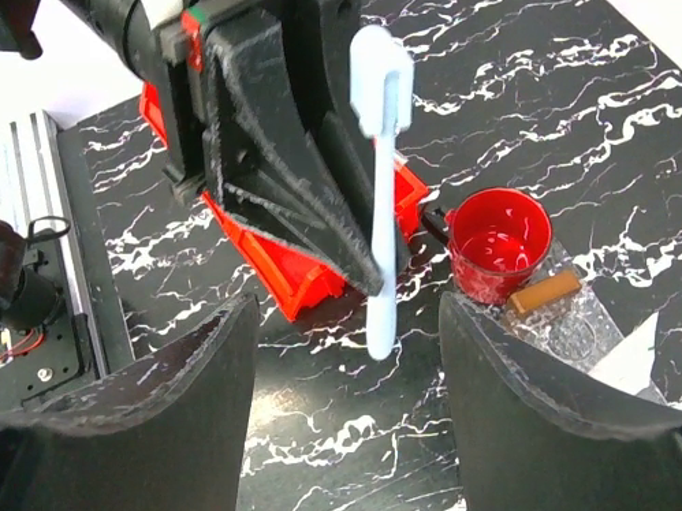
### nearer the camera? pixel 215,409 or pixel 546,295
Pixel 215,409.

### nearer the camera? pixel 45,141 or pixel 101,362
Pixel 101,362.

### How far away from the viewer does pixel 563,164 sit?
581 mm.

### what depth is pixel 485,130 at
617 mm.

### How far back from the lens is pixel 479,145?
610 mm.

